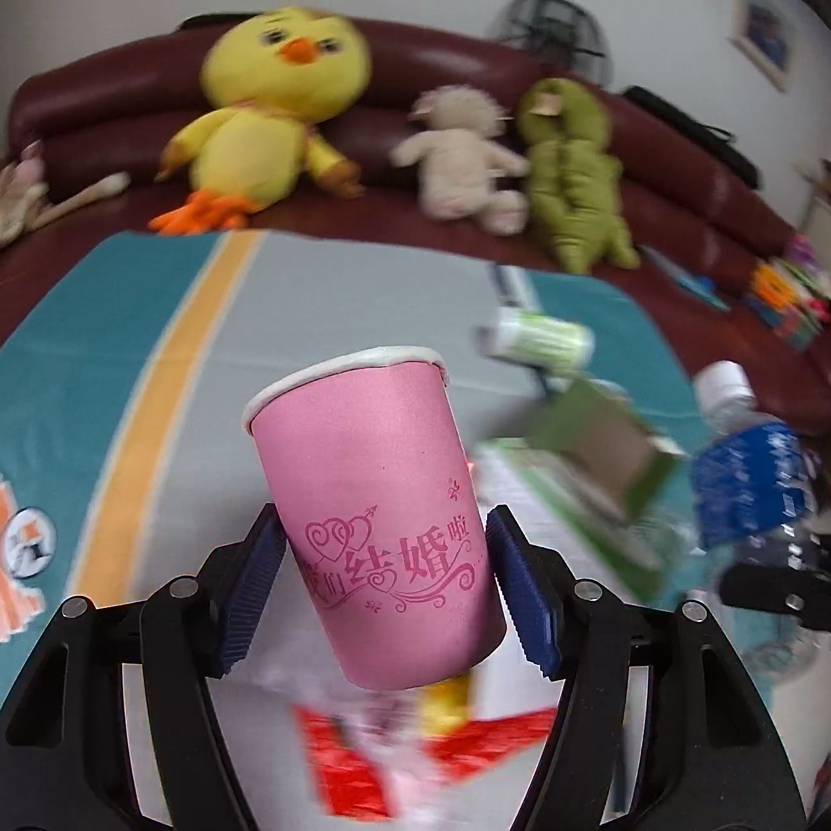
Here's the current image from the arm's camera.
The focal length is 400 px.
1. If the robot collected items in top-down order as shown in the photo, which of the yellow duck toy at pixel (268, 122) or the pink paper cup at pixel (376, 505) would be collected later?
The pink paper cup.
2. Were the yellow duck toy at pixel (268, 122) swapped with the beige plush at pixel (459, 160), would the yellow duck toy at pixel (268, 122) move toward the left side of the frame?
No.
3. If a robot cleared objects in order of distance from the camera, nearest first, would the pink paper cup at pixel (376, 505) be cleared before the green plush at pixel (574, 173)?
Yes.
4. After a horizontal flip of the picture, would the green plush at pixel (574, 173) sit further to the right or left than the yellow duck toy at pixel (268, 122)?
Left.
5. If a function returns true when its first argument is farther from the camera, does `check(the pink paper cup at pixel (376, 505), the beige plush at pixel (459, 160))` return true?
No.
